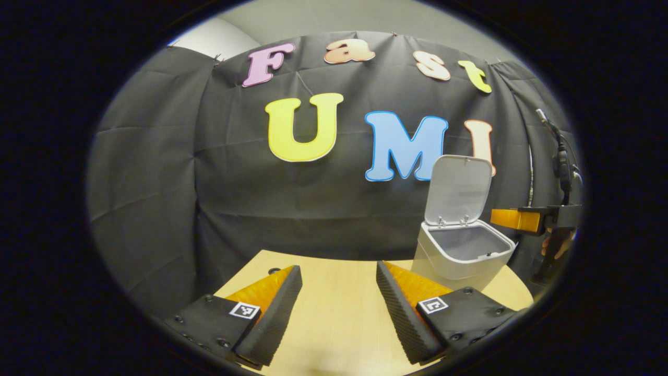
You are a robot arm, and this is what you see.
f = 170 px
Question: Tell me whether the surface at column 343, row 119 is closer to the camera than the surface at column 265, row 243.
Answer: yes

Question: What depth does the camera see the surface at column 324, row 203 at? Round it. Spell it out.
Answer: seventy centimetres

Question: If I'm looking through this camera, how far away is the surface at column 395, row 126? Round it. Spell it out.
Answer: sixty-one centimetres

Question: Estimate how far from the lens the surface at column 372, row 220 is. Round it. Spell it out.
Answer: sixty-nine centimetres

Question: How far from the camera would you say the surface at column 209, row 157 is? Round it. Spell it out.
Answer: seventy centimetres

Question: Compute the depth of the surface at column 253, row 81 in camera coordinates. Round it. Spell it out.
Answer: sixty-two centimetres

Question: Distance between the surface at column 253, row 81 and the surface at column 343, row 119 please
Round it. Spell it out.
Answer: fifty-seven centimetres

